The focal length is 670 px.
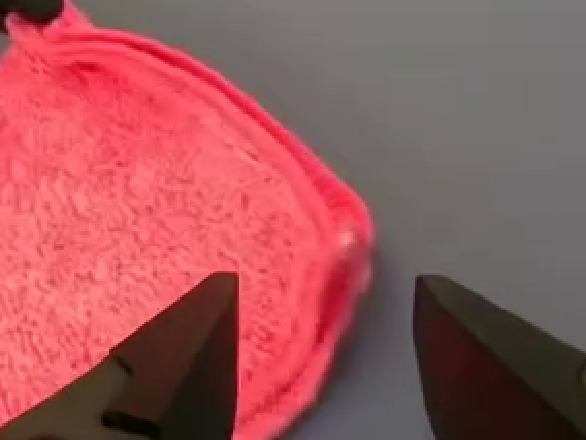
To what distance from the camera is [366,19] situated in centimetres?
17.4

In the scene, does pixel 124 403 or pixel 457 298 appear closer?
pixel 124 403

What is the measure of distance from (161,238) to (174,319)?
0.273 feet

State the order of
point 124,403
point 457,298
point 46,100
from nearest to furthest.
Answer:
point 124,403
point 457,298
point 46,100

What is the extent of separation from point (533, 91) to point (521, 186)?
24 millimetres

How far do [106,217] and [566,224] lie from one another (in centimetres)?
11.0

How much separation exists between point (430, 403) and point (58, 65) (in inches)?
5.62

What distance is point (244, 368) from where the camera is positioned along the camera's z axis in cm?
13.8

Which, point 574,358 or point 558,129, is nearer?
point 574,358

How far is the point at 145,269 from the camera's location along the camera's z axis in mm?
164

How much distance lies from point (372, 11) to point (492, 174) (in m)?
0.060

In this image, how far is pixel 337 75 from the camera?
0.169 meters

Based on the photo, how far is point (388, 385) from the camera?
0.129m

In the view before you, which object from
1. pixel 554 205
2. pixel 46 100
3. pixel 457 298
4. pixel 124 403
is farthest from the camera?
pixel 46 100

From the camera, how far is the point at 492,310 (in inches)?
3.56

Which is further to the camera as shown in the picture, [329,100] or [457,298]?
[329,100]

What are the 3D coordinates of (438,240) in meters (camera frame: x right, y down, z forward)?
(0.029, 0.004, 0.138)

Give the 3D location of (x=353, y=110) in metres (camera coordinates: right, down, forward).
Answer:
(0.014, -0.027, 0.162)

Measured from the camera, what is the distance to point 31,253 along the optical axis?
0.583 feet

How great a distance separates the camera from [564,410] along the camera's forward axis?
65 mm

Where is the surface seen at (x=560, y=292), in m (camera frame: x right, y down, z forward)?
(0.049, 0.013, 0.125)

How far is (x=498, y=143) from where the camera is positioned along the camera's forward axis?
0.143 meters

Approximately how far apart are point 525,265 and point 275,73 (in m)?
0.084
